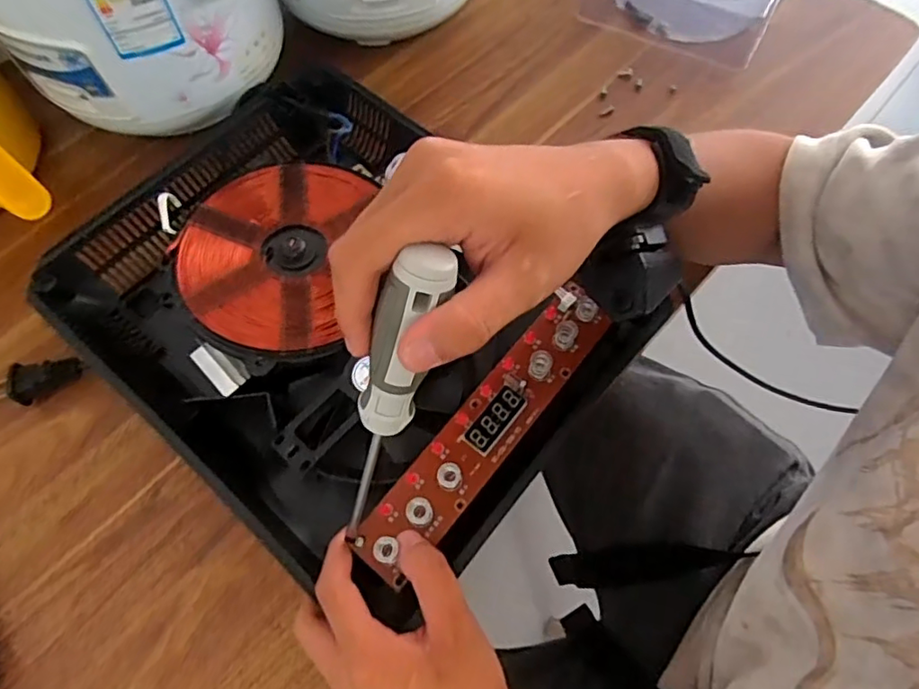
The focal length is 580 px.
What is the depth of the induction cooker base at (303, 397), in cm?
39.4
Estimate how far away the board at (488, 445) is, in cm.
33.7
